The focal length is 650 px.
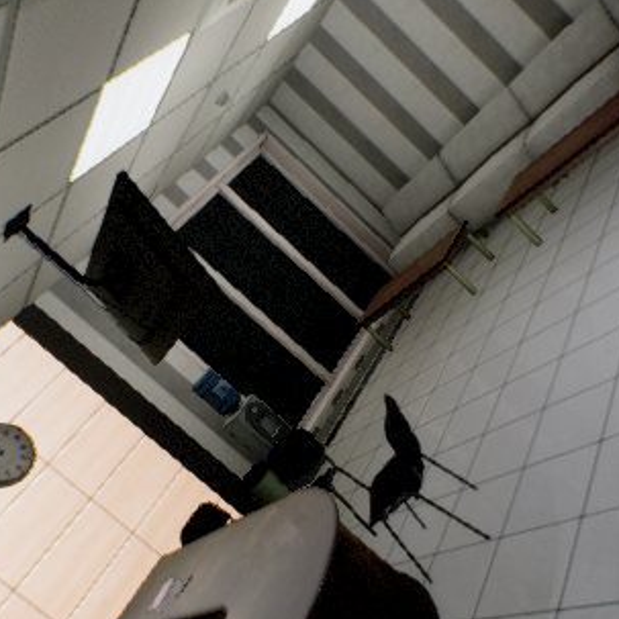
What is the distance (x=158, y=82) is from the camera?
4.91m

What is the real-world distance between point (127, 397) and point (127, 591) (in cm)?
186

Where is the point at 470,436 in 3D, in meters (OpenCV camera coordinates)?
(1.11, 0.90, 4.55)

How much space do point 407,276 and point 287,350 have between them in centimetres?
168

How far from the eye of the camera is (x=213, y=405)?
656 cm

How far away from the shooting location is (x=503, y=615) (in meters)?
2.89

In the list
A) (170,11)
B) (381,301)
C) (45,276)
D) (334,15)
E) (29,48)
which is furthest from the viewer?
(334,15)

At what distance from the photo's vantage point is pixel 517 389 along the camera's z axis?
454cm

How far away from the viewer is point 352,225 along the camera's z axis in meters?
9.55

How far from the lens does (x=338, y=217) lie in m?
9.57

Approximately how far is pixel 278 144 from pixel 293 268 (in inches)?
74.2

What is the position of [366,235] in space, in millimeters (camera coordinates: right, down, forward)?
(790, -988, 9558)

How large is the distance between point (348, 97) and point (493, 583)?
7.24 m

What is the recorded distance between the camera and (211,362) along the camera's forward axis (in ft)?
24.1

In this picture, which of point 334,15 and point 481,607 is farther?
point 334,15

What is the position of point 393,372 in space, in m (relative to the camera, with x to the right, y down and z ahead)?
(0.91, 0.74, 7.24)

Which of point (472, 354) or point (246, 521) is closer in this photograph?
point (246, 521)

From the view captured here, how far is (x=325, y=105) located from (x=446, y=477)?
6303 mm

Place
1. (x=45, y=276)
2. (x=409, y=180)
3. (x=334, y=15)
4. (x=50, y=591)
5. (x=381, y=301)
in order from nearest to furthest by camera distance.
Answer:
1. (x=50, y=591)
2. (x=45, y=276)
3. (x=381, y=301)
4. (x=334, y=15)
5. (x=409, y=180)

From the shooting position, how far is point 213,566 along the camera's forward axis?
13.6 feet

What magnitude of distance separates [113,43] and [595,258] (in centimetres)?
374

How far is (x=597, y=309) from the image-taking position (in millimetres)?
4522

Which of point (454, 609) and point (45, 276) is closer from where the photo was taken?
point (454, 609)
